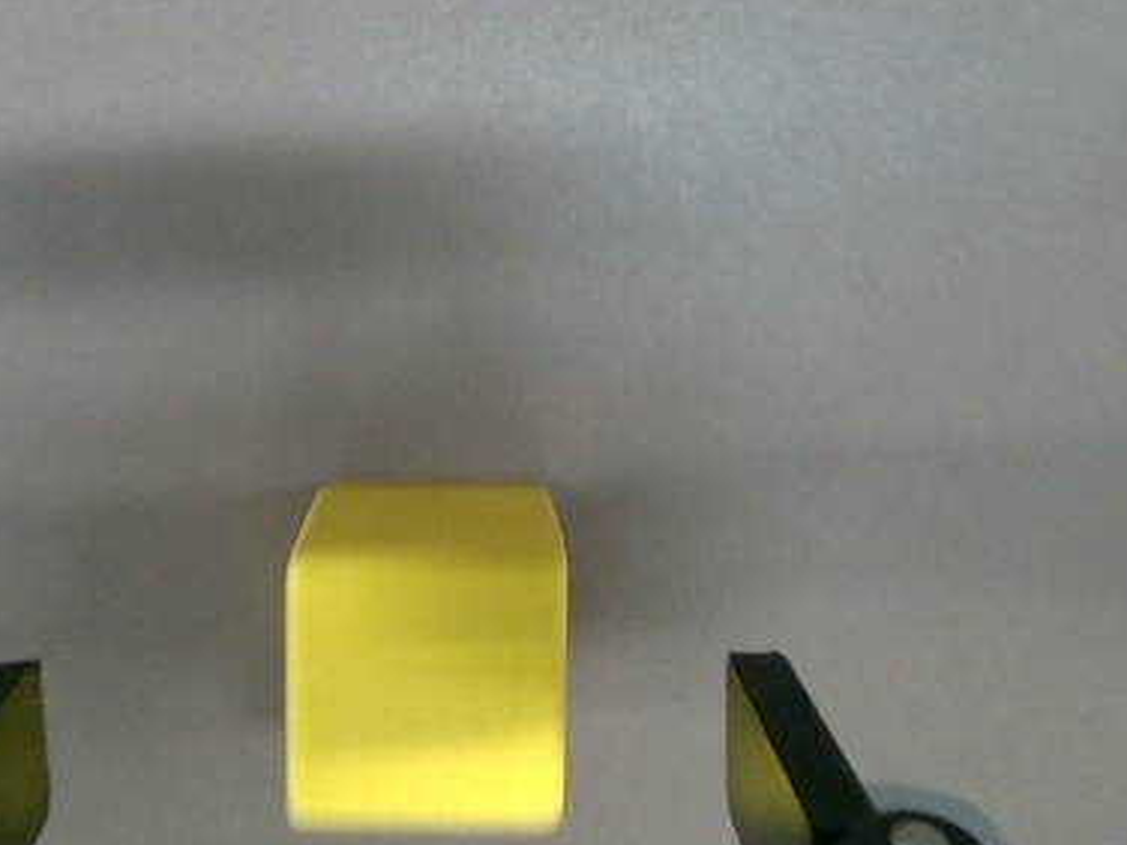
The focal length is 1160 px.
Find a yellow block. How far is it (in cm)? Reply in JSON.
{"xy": [427, 648], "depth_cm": 18.8}
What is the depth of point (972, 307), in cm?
23.1
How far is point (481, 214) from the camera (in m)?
0.229
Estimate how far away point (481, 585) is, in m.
0.188
